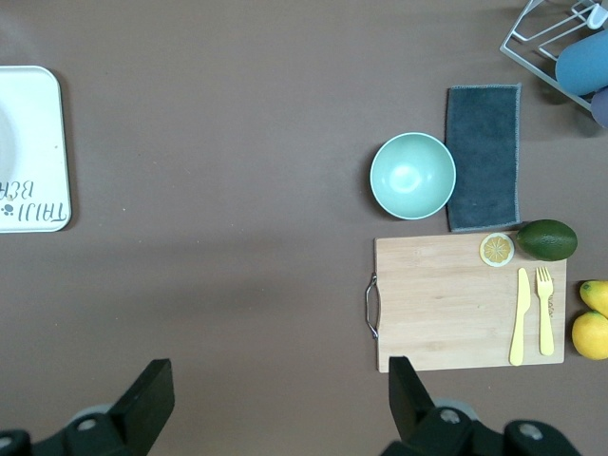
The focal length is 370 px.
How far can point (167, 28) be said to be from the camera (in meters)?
0.584

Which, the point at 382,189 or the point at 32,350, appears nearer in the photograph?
the point at 382,189

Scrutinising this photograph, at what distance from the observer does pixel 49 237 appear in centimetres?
61.8

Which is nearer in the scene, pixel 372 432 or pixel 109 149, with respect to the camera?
pixel 109 149

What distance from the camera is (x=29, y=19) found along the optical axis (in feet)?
1.907

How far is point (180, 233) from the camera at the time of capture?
2.029ft

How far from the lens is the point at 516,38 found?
0.592 meters

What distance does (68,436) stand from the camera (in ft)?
0.323

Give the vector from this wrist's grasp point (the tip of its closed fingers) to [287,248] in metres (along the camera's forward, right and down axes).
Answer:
(0.459, -0.021, -0.028)

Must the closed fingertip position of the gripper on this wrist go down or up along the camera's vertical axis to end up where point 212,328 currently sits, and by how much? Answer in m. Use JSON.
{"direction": "down", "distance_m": 0.111}

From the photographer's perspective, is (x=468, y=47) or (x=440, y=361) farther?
(x=440, y=361)

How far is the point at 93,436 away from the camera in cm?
9.8

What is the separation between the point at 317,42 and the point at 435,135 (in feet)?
0.802

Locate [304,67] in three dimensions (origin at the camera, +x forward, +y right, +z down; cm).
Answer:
(59.2, -0.3, -26.1)

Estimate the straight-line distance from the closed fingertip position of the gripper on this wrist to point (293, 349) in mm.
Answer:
499

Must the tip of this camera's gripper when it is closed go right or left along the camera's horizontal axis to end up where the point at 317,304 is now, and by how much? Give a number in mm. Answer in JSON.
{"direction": "right", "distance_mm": 31}

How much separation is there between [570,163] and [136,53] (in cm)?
74.0

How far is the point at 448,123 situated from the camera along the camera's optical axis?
1.973ft

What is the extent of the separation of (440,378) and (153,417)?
62.4 centimetres

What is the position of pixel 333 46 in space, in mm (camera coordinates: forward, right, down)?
(589, 45, -296)

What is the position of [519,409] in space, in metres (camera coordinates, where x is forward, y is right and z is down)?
(0.654, 0.383, 0.324)

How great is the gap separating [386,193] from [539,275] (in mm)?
299

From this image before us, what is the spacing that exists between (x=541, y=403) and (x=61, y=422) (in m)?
0.861

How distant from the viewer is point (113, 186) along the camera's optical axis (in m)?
0.610

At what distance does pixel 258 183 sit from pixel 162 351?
338 mm
